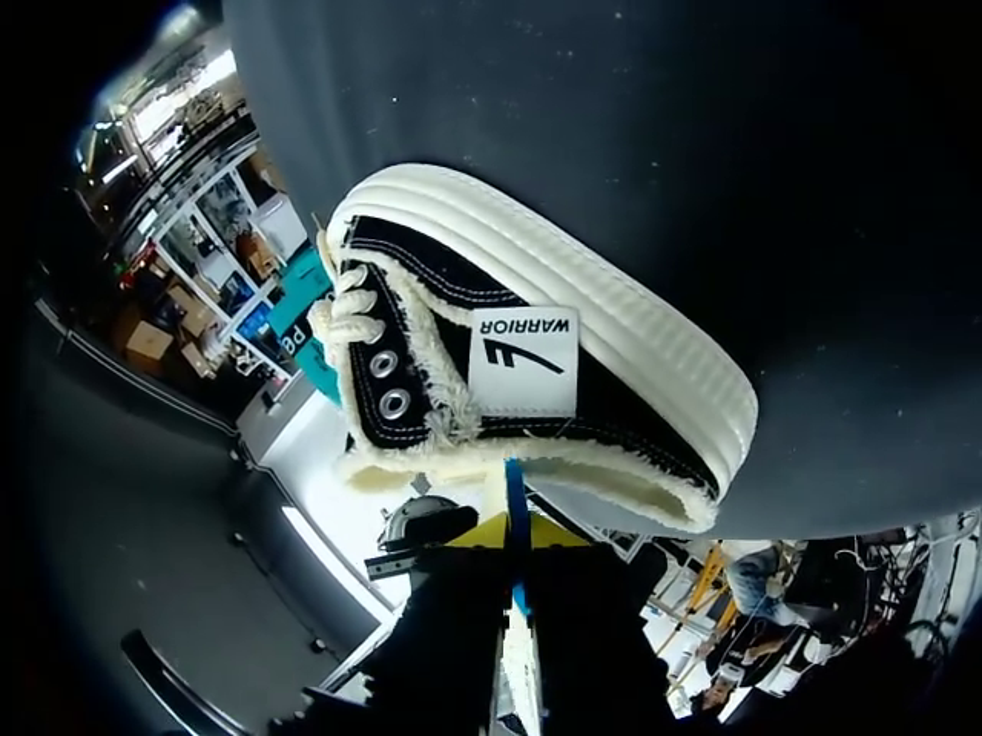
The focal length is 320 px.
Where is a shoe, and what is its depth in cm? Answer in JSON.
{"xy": [424, 246], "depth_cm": 11.3}
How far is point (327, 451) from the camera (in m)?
3.067
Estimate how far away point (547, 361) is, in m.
0.091
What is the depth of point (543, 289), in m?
0.096
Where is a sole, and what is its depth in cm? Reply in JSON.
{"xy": [632, 330], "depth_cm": 8.9}
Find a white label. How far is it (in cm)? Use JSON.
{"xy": [523, 368], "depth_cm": 9.2}
